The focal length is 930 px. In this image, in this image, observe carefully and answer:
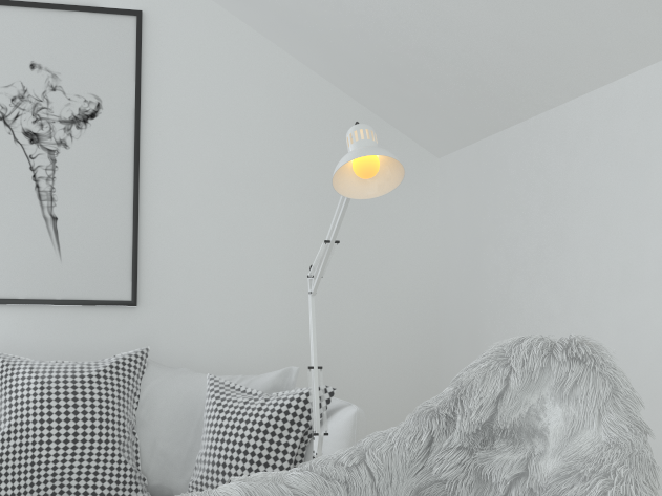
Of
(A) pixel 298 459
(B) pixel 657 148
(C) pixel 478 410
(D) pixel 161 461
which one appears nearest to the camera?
(C) pixel 478 410

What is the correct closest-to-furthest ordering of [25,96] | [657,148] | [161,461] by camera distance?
[657,148] < [161,461] < [25,96]

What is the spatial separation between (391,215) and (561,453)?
6.66ft

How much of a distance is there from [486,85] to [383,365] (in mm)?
1158

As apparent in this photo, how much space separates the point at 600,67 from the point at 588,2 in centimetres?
26

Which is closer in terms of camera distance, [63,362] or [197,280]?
[63,362]

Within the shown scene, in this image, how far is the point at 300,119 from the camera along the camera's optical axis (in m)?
3.50

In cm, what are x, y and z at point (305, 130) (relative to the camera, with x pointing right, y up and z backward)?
(-10, 44, -350)

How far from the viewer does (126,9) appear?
334cm

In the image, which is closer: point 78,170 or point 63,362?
point 63,362

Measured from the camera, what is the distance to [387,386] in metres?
3.52

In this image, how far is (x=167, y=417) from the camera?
9.17 ft

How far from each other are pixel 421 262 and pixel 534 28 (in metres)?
1.29

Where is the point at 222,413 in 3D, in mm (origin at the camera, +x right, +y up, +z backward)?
(-303, -465, -2580)

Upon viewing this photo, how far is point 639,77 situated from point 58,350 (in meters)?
2.06

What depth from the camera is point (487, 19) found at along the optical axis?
256 centimetres

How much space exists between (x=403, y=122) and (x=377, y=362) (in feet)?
2.96

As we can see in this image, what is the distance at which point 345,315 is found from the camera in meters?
3.49

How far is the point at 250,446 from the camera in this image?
249 cm

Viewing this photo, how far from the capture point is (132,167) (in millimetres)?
3310

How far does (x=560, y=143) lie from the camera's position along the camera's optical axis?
9.03 feet

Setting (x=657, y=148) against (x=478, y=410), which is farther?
(x=657, y=148)

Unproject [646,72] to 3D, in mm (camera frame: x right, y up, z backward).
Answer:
(774, 430, -2365)
